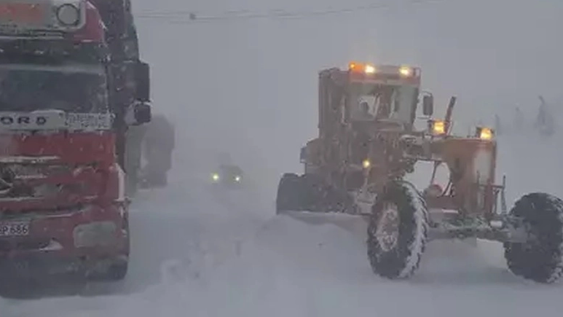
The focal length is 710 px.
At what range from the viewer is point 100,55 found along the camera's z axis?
25.6 feet

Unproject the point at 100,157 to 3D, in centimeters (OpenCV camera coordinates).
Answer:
(-185, -1, 721)

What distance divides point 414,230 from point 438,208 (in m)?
1.87

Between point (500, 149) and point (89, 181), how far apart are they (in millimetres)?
21710

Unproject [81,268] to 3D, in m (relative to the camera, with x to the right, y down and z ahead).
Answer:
(-2.06, 1.13, 7.29)

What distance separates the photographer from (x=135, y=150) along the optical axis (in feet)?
71.3

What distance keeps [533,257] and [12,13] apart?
6.47 metres

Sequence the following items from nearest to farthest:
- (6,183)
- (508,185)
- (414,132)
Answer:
(6,183) < (414,132) < (508,185)

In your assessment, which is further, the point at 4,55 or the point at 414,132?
the point at 414,132

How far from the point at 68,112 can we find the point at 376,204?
12.2 feet

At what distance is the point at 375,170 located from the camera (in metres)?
11.1

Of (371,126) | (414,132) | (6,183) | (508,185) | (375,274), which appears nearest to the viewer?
(6,183)

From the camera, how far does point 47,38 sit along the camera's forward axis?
7.59 metres

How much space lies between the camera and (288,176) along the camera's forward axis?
51.3 ft

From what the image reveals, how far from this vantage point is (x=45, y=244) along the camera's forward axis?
22.9 feet

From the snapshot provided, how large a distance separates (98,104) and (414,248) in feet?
12.1

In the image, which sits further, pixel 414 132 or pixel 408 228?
pixel 414 132

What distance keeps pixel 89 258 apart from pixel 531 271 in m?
5.04

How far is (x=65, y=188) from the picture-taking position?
7061 mm

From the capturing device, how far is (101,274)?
24.6 feet

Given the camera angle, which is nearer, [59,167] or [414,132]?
[59,167]

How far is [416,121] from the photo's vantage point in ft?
42.5

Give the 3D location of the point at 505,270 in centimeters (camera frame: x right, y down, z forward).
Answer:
(287, 144, 919)
